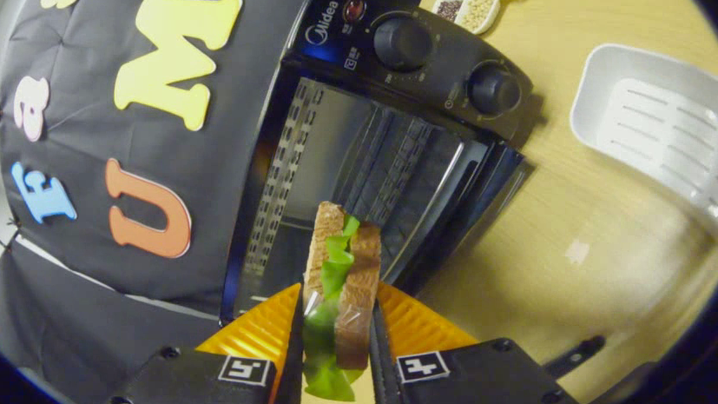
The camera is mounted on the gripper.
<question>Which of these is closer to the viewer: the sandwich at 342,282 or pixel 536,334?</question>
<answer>the sandwich at 342,282</answer>
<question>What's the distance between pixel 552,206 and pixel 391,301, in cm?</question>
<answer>14.8 centimetres</answer>
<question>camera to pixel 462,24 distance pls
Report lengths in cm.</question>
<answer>26.7 centimetres</answer>
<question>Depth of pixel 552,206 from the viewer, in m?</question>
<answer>0.175 metres</answer>
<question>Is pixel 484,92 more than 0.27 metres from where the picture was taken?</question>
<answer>no</answer>
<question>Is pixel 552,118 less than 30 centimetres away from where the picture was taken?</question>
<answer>yes</answer>
